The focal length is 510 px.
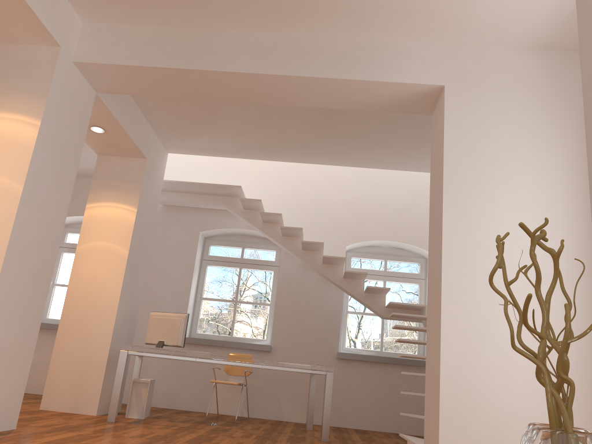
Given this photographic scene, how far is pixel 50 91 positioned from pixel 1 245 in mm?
1289

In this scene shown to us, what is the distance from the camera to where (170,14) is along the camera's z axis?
4.29 metres

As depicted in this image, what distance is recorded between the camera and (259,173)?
327 inches

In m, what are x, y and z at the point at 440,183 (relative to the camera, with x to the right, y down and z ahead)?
(1.14, -0.30, 4.02)

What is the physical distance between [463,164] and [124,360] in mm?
3797

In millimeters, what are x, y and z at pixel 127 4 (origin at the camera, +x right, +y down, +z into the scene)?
(-1388, -1793, 4223)

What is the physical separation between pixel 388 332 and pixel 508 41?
21.0 ft

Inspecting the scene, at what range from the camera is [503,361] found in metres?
3.54

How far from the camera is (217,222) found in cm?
808

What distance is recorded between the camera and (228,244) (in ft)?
27.2

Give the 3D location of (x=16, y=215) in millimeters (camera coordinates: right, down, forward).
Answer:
(-2068, -49, 3793)

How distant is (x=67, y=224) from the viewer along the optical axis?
336 inches

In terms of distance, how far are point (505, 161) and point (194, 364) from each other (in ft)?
17.4

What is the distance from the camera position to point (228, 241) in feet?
27.4

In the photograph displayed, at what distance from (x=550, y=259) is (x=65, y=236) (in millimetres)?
7375

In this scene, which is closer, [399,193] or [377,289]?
[377,289]

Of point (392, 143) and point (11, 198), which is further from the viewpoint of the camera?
point (392, 143)

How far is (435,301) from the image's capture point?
3862mm

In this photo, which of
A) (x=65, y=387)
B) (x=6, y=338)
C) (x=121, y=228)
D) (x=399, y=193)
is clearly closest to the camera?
(x=6, y=338)

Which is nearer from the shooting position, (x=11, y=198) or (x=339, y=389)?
(x=11, y=198)

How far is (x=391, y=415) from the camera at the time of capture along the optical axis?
714 centimetres

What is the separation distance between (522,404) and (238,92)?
3354 millimetres

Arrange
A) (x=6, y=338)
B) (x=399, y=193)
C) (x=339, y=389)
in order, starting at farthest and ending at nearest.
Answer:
(x=399, y=193) > (x=339, y=389) > (x=6, y=338)
